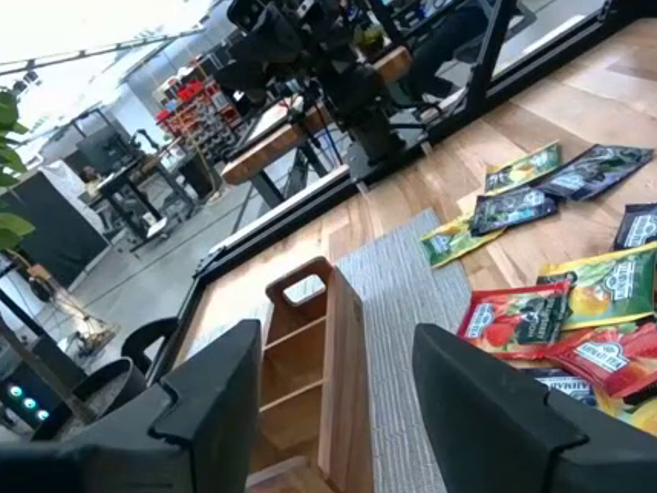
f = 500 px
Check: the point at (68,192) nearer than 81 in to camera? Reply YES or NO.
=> NO
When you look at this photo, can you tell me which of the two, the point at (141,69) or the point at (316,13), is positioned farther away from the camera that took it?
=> the point at (141,69)
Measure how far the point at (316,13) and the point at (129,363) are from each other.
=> My estimate is 16.0 in.
